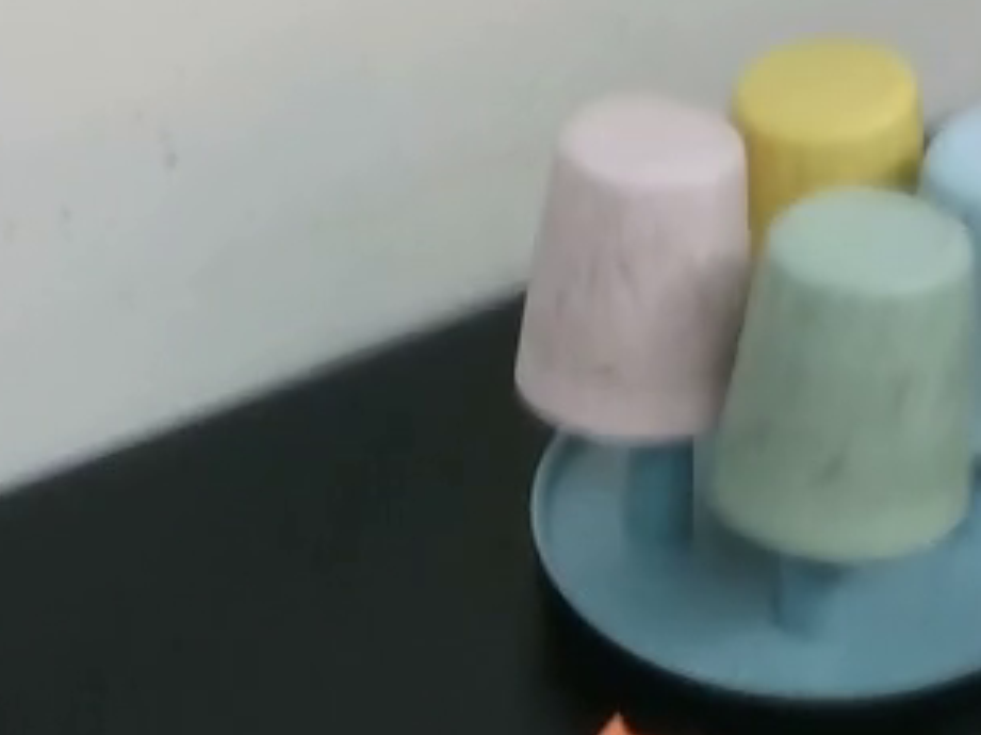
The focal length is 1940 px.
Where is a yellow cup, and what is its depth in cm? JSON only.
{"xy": [822, 107], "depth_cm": 61.7}
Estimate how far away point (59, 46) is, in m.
0.666
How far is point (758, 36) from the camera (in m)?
0.861
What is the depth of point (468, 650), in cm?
63.9
